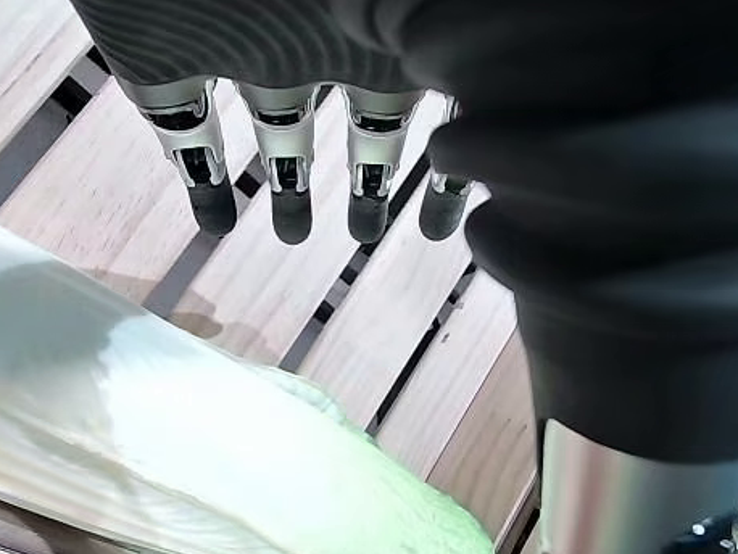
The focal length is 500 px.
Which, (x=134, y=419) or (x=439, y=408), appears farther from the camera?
(x=439, y=408)

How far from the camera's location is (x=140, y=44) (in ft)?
0.286

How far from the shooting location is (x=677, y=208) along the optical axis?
0.046m

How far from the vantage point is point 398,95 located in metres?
0.127

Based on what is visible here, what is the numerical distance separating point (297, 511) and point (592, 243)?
14.8cm

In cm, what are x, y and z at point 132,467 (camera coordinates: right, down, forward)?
(-6.6, 5.3, 13.1)

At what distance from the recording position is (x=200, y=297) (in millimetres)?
232

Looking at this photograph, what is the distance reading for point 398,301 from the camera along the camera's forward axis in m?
0.292

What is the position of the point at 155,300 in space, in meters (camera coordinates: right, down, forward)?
(-0.096, 0.010, 0.221)

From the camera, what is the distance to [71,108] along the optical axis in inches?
7.98

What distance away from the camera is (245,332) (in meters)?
0.245

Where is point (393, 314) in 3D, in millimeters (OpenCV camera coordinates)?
(14, 22, 291)

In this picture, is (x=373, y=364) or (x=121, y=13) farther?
(x=373, y=364)

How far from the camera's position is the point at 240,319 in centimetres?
24.3

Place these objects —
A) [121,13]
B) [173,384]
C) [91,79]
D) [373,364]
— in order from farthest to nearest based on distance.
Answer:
1. [373,364]
2. [91,79]
3. [173,384]
4. [121,13]

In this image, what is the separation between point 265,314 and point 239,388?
0.088 m

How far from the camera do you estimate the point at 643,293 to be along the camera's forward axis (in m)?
0.048

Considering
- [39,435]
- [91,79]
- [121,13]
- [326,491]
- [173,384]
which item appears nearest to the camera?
[121,13]

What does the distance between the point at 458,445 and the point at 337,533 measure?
163 mm

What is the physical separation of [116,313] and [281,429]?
6.7cm

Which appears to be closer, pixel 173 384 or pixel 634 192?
pixel 634 192

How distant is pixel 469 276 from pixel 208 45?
0.828ft

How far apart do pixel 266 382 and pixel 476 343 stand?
183 mm
